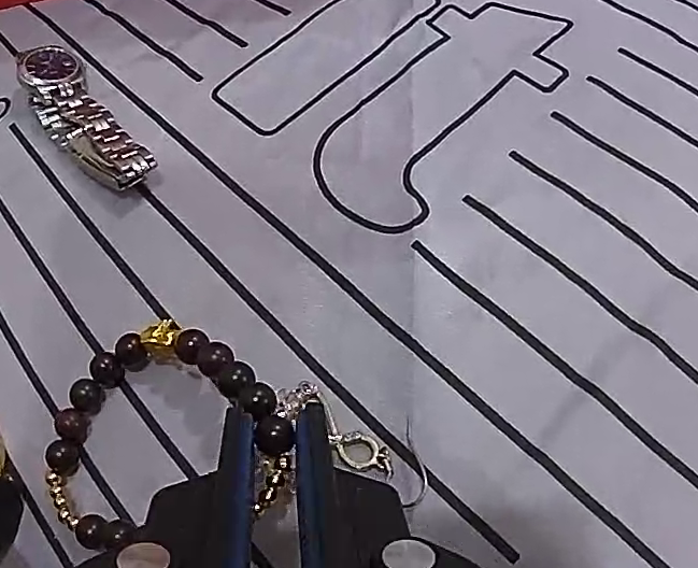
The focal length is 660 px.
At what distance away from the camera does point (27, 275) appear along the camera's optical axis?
0.175m

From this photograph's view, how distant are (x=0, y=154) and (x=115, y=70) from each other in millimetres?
50

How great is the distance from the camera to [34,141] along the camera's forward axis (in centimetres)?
20.2

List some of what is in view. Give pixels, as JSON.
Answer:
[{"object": "dark round-bead bracelet", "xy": [156, 437]}]

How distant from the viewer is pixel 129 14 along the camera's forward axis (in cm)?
22.7

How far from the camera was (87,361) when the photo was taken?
15.9 centimetres

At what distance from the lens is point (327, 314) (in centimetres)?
15.6

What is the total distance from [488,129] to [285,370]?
8.4 cm

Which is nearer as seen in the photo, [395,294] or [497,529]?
[497,529]

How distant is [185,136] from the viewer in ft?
0.626

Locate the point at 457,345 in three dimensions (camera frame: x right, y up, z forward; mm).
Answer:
(24, -14, 148)

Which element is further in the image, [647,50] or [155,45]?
[155,45]

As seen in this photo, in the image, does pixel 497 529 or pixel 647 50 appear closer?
pixel 497 529

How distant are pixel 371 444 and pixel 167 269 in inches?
2.81

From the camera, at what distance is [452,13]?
0.656ft

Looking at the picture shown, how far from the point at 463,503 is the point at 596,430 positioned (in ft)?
0.106

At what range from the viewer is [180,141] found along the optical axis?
190mm

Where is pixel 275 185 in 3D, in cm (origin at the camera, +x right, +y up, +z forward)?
(-1.9, 2.6, 17.7)
